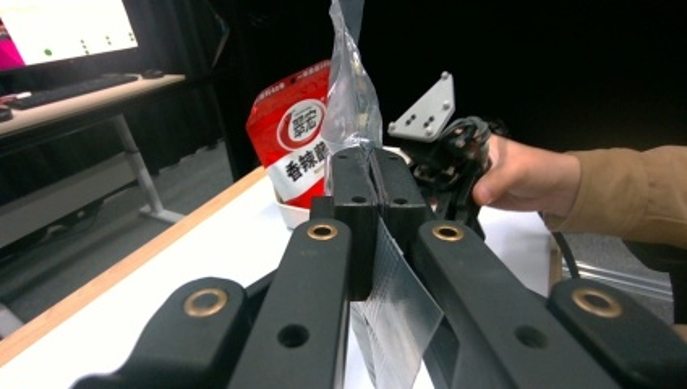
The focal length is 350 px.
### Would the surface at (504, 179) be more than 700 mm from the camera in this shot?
no

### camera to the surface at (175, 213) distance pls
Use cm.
192.4 cm

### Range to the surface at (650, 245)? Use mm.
418 mm

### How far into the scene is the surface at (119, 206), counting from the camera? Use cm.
206.2 cm

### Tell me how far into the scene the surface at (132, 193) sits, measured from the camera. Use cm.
219.8 cm

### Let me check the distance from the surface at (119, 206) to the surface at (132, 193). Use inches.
6.2 in

